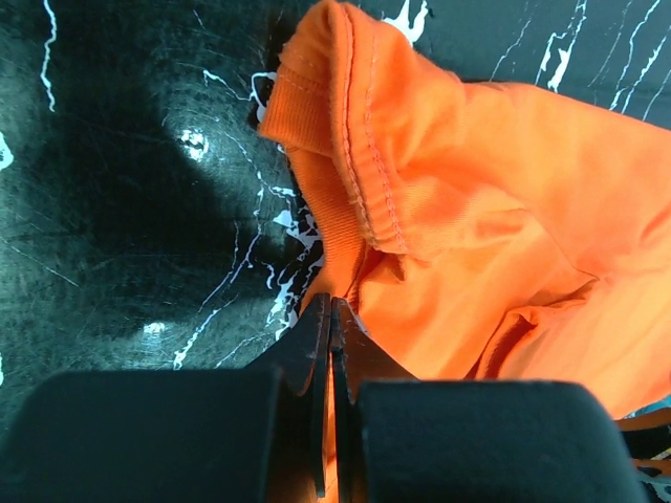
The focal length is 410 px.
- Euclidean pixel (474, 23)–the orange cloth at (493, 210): 66 mm
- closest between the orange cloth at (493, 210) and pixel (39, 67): pixel (39, 67)
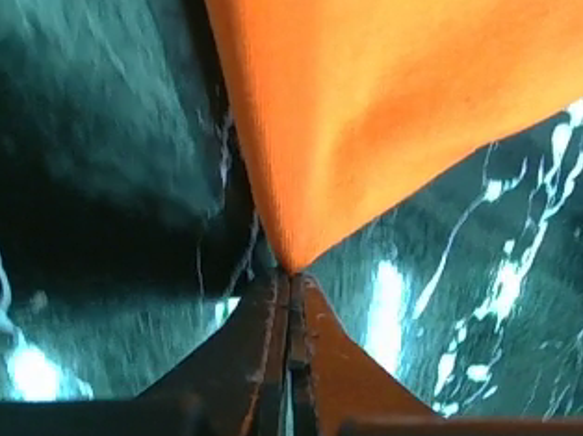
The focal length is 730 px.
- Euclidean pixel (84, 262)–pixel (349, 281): 68 mm
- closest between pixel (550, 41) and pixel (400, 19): pixel (400, 19)
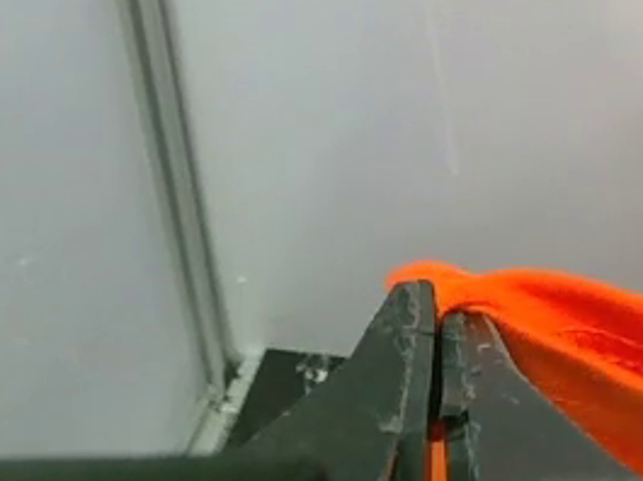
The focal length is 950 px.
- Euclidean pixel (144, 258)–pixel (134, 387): 107 mm
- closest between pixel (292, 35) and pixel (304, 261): pixel (292, 35)
